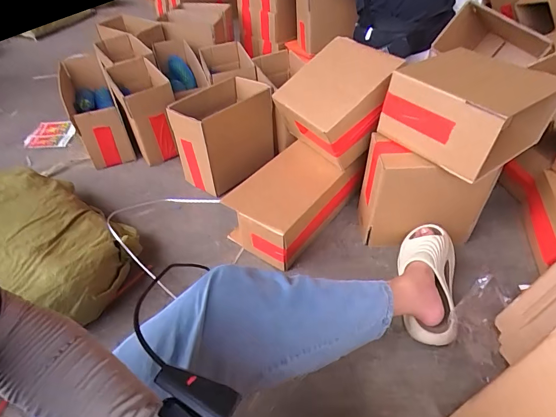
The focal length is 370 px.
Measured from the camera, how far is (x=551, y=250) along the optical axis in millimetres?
891

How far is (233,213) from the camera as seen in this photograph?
0.999 metres

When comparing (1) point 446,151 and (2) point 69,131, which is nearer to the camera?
(1) point 446,151

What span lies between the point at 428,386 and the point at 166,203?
31.49 inches

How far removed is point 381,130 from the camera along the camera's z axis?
0.854 meters

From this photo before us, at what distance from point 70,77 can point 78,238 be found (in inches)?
36.47

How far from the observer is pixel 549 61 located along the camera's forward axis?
35.52 inches

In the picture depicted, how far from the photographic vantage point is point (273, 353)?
55.5 cm

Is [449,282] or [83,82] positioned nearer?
[449,282]

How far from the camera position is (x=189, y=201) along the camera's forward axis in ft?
3.557

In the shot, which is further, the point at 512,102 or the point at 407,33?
the point at 407,33

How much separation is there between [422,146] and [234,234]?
49.2 cm

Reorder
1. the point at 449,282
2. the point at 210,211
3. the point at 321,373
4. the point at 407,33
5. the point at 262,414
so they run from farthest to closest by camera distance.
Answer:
1. the point at 407,33
2. the point at 210,211
3. the point at 449,282
4. the point at 321,373
5. the point at 262,414

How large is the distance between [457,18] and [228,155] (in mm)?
818

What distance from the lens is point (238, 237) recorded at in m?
0.946

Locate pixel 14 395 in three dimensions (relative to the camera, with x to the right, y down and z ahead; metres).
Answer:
(-0.233, 0.166, 0.329)

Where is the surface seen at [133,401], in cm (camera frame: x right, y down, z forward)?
(-12.1, 16.2, 31.1)

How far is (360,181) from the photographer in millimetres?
1017

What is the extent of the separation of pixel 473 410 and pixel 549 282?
281 mm

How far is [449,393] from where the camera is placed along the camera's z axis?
26.53 inches

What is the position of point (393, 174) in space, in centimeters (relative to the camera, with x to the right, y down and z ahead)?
(24.9, -7.4, 80.2)

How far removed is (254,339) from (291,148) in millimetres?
622

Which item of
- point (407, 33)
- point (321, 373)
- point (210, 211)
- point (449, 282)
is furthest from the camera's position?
point (407, 33)
